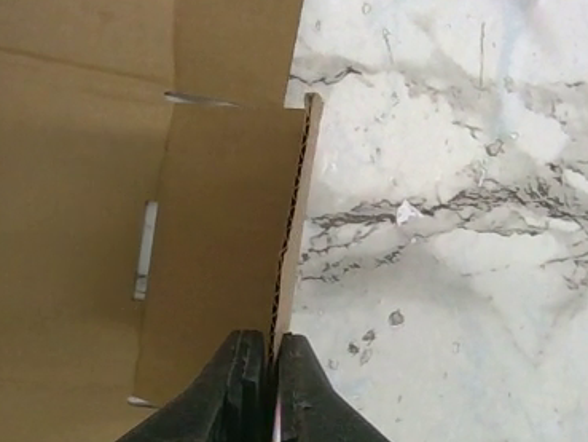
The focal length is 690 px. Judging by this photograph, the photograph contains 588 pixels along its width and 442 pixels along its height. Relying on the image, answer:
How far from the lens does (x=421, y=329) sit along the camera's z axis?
24.8cm

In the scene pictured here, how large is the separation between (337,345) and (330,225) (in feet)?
0.135

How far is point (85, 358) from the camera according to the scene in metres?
0.203

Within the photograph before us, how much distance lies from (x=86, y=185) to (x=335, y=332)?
0.095m

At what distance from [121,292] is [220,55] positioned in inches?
3.07

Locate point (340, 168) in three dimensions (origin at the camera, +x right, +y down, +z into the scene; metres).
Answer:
(0.015, -0.017, 0.233)

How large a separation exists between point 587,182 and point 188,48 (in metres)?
0.164

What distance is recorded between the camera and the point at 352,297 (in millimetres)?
237

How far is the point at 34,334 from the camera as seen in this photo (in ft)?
0.646

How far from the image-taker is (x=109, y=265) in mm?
204

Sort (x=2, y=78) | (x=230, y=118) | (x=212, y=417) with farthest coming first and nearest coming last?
(x=230, y=118), (x=2, y=78), (x=212, y=417)

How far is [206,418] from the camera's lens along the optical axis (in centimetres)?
9.3

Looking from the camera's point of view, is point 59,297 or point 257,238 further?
point 257,238

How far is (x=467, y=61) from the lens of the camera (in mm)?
249

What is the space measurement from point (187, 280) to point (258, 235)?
0.027 metres

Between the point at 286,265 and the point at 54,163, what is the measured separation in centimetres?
7.3

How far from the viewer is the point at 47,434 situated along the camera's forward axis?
0.655 ft

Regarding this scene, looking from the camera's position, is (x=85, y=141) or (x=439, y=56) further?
(x=439, y=56)

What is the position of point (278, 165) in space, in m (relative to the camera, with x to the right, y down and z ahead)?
(-0.005, -0.017, 0.221)

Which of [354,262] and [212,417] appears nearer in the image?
[212,417]

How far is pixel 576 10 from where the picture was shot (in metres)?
0.266

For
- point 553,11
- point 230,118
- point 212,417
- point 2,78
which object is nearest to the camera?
point 212,417

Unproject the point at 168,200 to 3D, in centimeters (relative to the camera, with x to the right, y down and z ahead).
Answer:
(-3.8, -0.6, 21.0)
